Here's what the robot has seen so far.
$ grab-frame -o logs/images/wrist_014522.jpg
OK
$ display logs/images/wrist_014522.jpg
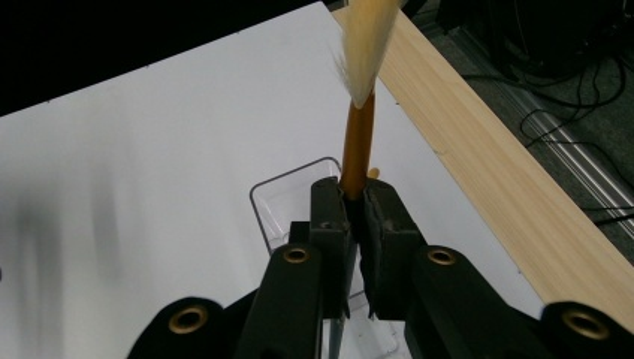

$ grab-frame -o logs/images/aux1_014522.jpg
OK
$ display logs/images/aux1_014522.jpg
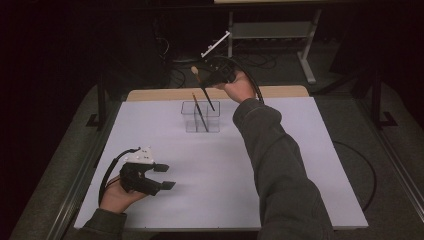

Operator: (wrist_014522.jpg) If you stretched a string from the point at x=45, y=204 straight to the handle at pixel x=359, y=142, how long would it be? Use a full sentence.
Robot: The point at x=45, y=204 and the handle at pixel x=359, y=142 sit about 0.385 meters from each other.
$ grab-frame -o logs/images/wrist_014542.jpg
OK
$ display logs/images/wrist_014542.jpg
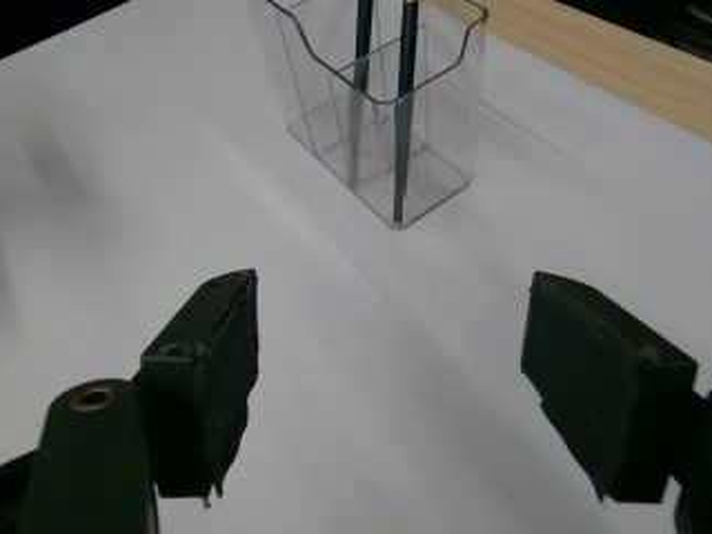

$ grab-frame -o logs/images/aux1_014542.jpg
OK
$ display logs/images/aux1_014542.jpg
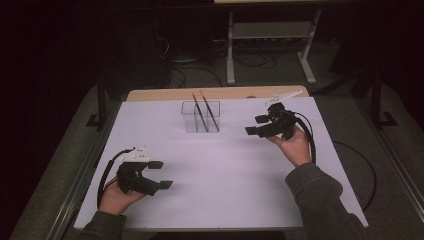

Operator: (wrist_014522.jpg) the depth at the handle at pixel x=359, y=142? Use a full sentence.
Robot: The distance between the lens and the handle at pixel x=359, y=142 is 0.092 meters.
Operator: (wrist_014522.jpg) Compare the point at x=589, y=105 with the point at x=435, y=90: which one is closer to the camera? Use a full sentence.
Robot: Comparing the point at x=589, y=105 with the point at x=435, y=90, the nearer to the camera is the point at x=435, y=90.
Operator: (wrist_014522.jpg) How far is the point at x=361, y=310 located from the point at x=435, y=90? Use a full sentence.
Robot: In the real scene, the point at x=361, y=310 and the point at x=435, y=90 are separated by 0.278 meters, point to point.
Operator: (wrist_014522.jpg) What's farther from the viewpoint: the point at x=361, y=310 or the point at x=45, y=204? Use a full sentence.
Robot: Looking at the point at x=361, y=310 and the point at x=45, y=204, the one further back is the point at x=45, y=204.
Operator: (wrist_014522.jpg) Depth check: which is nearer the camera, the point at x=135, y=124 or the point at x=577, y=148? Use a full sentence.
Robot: Looking at the point at x=135, y=124 and the point at x=577, y=148, the camera sits closer to the point at x=135, y=124.
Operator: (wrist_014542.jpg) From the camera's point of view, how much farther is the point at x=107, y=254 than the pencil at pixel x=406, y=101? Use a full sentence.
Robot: The offset in depth of the point at x=107, y=254 relative to the pencil at pixel x=406, y=101 is 0.090 meters.
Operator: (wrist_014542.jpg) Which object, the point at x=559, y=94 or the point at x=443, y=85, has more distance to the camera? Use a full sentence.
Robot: Of the point at x=559, y=94 and the point at x=443, y=85, the camera is farther from the point at x=559, y=94.
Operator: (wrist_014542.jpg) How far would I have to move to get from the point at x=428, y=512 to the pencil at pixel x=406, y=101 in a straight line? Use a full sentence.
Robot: The distance separating the point at x=428, y=512 and the pencil at pixel x=406, y=101 is roughly 0.169 meters.
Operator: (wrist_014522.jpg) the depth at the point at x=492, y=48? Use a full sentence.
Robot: The distance from the camera to the point at x=492, y=48 is 1.368 meters.
